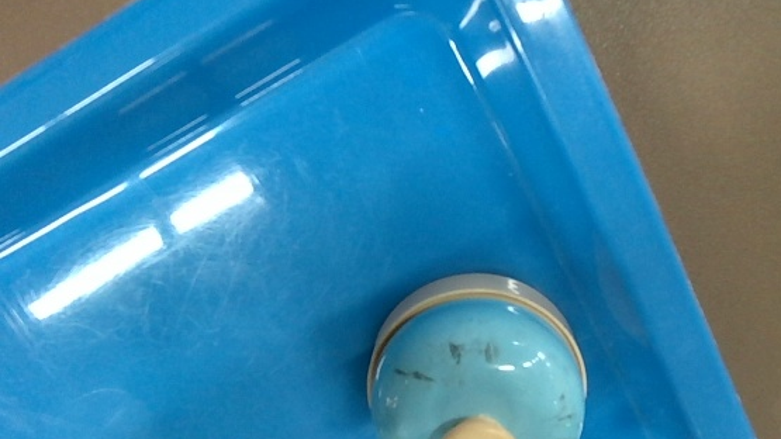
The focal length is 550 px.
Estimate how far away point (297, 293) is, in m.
0.165
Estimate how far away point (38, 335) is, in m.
0.169
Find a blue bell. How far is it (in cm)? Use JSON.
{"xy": [476, 397], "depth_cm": 13.3}
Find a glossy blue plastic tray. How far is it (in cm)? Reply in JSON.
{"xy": [619, 242], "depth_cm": 13.0}
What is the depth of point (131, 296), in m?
0.166
